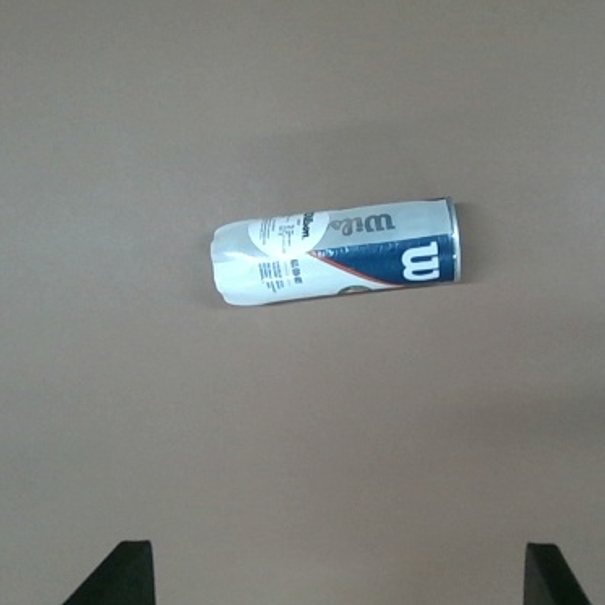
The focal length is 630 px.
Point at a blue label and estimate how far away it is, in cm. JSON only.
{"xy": [424, 260], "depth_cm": 52.7}
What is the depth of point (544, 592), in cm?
13.2
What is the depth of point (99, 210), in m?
0.59
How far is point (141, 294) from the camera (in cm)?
60.3
